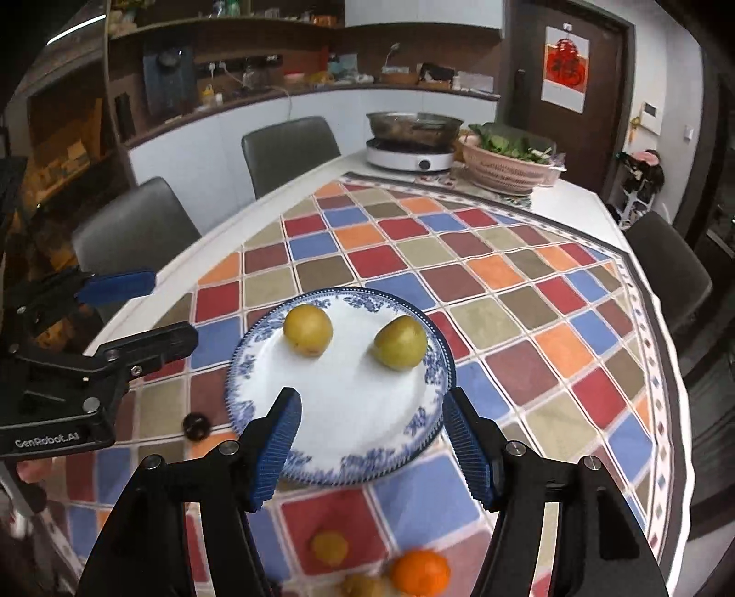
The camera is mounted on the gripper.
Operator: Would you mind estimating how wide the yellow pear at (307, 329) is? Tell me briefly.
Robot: roughly 4.8 cm
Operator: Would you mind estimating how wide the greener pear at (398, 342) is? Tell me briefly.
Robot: roughly 5.0 cm
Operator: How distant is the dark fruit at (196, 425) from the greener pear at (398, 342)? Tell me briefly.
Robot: Approximately 19.6 cm.
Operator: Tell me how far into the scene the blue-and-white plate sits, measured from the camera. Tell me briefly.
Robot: I'd say 23.5 cm.
